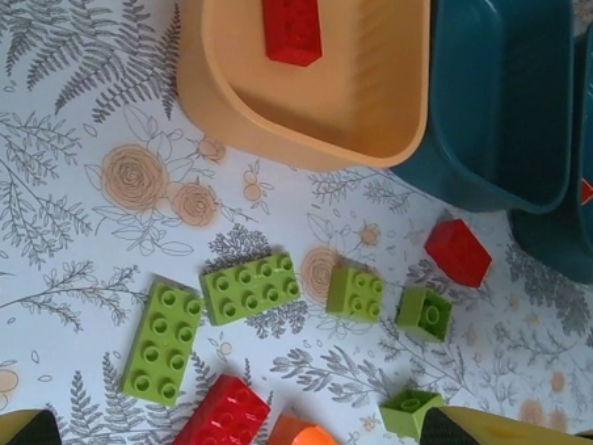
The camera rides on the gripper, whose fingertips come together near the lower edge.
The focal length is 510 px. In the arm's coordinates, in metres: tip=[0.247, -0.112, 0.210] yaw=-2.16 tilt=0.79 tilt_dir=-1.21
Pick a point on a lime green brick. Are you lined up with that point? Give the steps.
Lime green brick: at (163, 343)
Going straight down, the gripper lands at: (43, 368)
Offset right in the picture: about 0.062 m
Offset up in the picture: about 0.012 m
Picture right, in the arm's axes = (cos(yaw), sin(yaw)) = (cos(-2.16), sin(-2.16)) = (-0.556, -0.831)
Picture up, in the arm's axes = (-sin(yaw), cos(yaw)) = (0.831, -0.556)
Move = offset right * picture right + offset up * picture up = 0.062 * (-0.556, -0.831) + 0.012 * (0.831, -0.556) = (-0.025, -0.058) m
Goal = tip + move = (0.247, -0.112) + (-0.025, -0.058) = (0.222, -0.170) m
Length of the move = sqrt((-0.025)^2 + (-0.058)^2) = 0.063 m
Lined up (within 0.02 m)? 0.063 >= 0.02, so no
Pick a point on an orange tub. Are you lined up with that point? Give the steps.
Orange tub: at (349, 109)
Going straight down, the gripper lands at: (43, 368)
Offset right in the picture: about 0.205 m
Offset up in the picture: about 0.179 m
Picture right, in the arm's axes = (cos(yaw), sin(yaw)) = (cos(-2.16), sin(-2.16)) = (-0.556, -0.831)
Picture up, in the arm's axes = (-sin(yaw), cos(yaw)) = (0.831, -0.556)
Move = offset right * picture right + offset up * picture up = 0.205 * (-0.556, -0.831) + 0.179 * (0.831, -0.556) = (0.035, -0.270) m
Goal = tip + move = (0.247, -0.112) + (0.035, -0.270) = (0.282, -0.382) m
Length of the move = sqrt(0.035^2 + (-0.270)^2) = 0.272 m
Lined up (within 0.02 m)? 0.272 >= 0.02, so no
